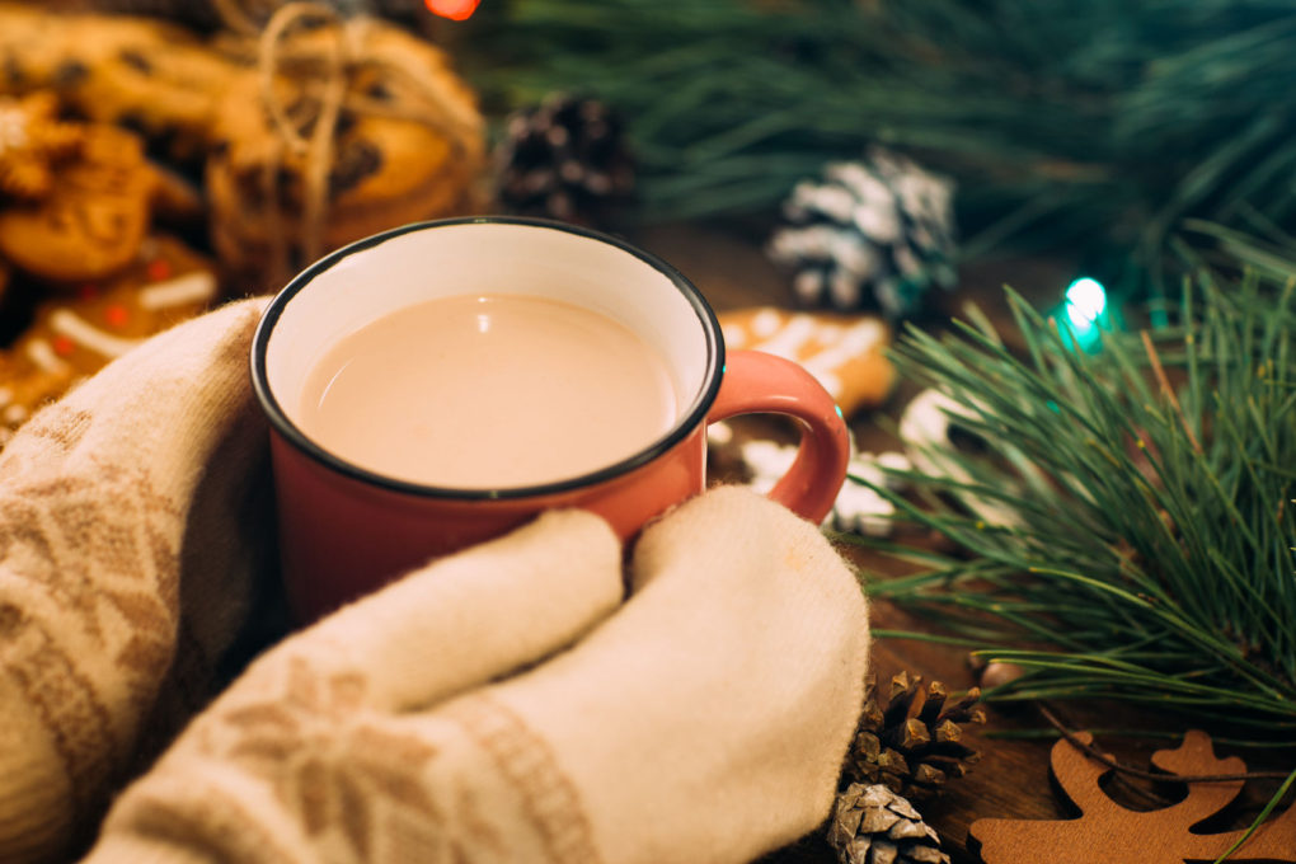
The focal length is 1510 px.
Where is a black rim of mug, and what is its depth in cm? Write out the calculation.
Location: (505, 492)
Edges: (252, 369), (722, 369)
Span in the image = 722 - 252 = 470 px
Physical span: about 8.3 cm
Depth = focal length * physical span / span in the image = 1510 * 8.3 / 470 = 26.7 cm
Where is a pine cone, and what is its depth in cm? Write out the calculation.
Location: (868, 236)
Edges: (769, 252), (953, 221)
Span in the image = sqrt((953 - 769)^2 + (252 - 221)^2) = 187 px
Physical span: about 5.2 cm
Depth = focal length * physical span / span in the image = 1510 * 5.2 / 187 = 42.0 cm
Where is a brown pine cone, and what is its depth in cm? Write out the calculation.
Location: (566, 160)
Edges: (496, 151), (633, 172)
Span in the image = sqrt((633 - 496)^2 + (172 - 151)^2) = 139 px
Physical span: about 4.1 cm
Depth = focal length * physical span / span in the image = 1510 * 4.1 / 139 = 44.5 cm
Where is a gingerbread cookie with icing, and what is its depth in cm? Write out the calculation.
Location: (821, 348)
Edges: (722, 314), (895, 378)
Span in the image = sqrt((895 - 722)^2 + (378 - 314)^2) = 184 px
Physical span: about 4.9 cm
Depth = focal length * physical span / span in the image = 1510 * 4.9 / 184 = 40.2 cm
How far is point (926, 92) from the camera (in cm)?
45.7
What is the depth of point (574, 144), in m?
0.44
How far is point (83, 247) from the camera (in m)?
0.39
